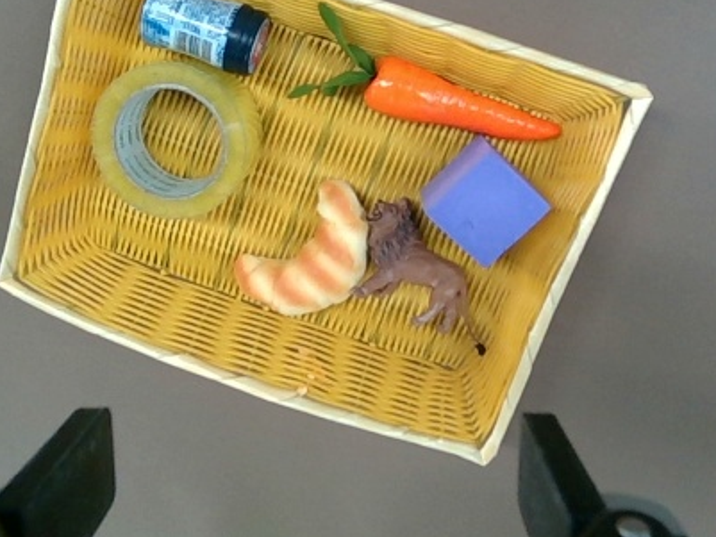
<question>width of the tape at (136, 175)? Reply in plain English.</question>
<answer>It measures about 0.115 m.</answer>
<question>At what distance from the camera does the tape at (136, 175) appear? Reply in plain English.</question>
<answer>I'd say 0.496 m.</answer>
